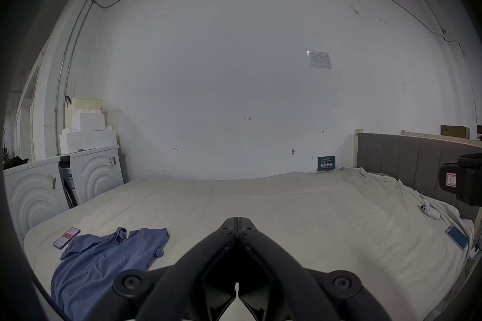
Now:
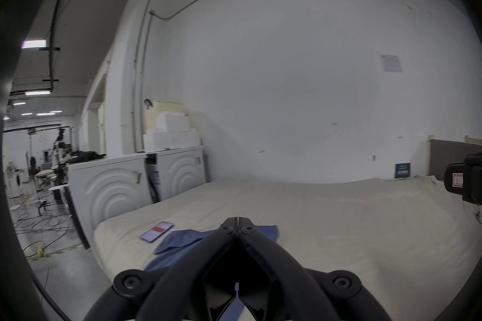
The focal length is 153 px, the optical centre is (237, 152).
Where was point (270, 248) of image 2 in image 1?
on the gripper
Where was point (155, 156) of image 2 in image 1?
[68, 158]
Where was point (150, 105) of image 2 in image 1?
[69, 102]
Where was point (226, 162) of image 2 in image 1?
[142, 161]
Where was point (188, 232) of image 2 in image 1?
[88, 237]
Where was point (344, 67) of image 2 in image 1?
[264, 62]
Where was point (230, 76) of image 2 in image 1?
[149, 70]
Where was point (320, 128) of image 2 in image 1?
[233, 124]
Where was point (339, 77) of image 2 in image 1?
[257, 72]
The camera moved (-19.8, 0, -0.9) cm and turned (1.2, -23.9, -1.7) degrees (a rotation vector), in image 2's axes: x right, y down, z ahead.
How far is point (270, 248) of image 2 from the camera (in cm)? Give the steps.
Match in image 1: it moves with the camera, so can't triangulate
Depth ≈ 7.0 cm
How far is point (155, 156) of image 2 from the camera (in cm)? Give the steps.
Match in image 1: (68, 158)
Lens distortion: too large to triangulate
Depth ≈ 104.4 cm
